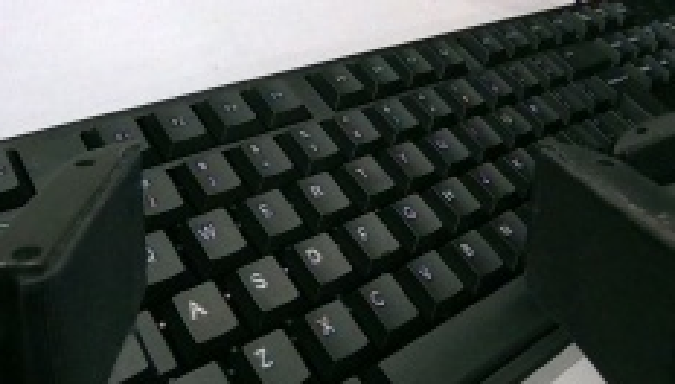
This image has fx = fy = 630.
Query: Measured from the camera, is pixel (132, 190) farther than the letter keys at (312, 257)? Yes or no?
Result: no
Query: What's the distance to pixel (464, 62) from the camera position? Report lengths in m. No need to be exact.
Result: around 0.27 m
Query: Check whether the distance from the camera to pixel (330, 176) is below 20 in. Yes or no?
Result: yes
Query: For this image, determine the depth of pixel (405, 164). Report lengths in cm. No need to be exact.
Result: around 21 cm
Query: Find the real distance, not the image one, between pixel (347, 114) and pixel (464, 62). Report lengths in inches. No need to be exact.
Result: around 3 in
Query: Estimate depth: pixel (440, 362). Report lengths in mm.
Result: around 174 mm
